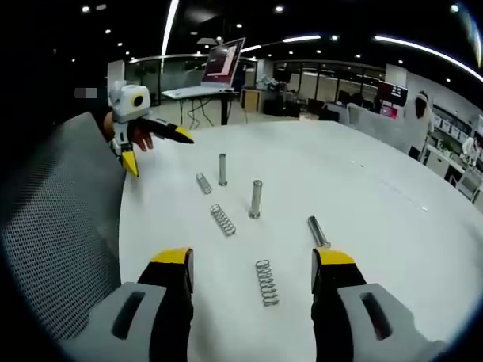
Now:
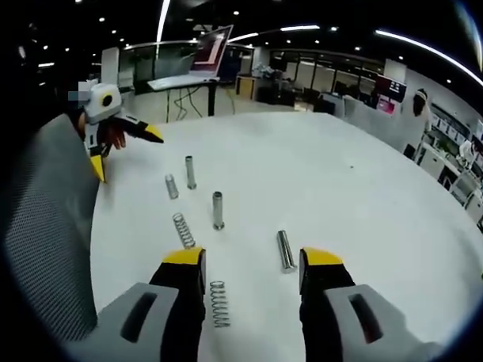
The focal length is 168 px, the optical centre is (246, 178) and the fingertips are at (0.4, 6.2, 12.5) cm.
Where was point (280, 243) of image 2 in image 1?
[312, 227]
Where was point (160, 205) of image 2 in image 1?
[193, 200]
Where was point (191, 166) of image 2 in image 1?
[224, 164]
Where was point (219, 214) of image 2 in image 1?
[257, 202]
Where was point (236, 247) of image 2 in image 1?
[273, 232]
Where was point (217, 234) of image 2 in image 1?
[253, 221]
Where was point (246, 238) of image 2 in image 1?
[281, 224]
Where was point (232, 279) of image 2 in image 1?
[273, 259]
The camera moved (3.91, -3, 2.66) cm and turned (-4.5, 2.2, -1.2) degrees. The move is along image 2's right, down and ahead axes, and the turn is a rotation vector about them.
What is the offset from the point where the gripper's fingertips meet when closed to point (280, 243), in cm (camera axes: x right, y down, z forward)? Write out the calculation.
Match in image 1: (312, 227)
Lens distortion: small
Without the rotation = (312, 227) rotated by (4.5, -2.2, 1.2) degrees = (303, 214)
Disparity in y = 214 − 243 = -29 px
Pixels from centre = 214 − 178 = 36 px
Depth = (focal length × move down − pixels from centre × move ahead) / disparity = (168 × (-3) − 36 × 2.66) / (-29) = (-504 − 95.76) / (-29) = -599.76 / (-29) = 20.7 cm
Right of the camera ≈ 4.5 cm
Down from the camera ≈ 8.5 cm
Offset = (right, down, depth) − fingertips = (4.5, 8.5, 20.7) − (0.4, 6.2, 12.5) = (4.1, 2.3, 8.2) cm
Between the fingers? no
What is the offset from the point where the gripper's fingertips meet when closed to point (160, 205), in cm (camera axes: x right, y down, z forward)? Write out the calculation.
Match in image 1: (193, 200)
Lens distortion: too large to triangulate
Estimated depth ≈ 24.1 cm
Right of the camera ≈ -13.7 cm
Down from the camera ≈ 4.3 cm
Offset = (right, down, depth) − fingertips = (-13.7, 4.3, 24.1) − (0.4, 6.2, 12.5) = (-14.1, -1.9, 11.6) cm
Between the fingers? no
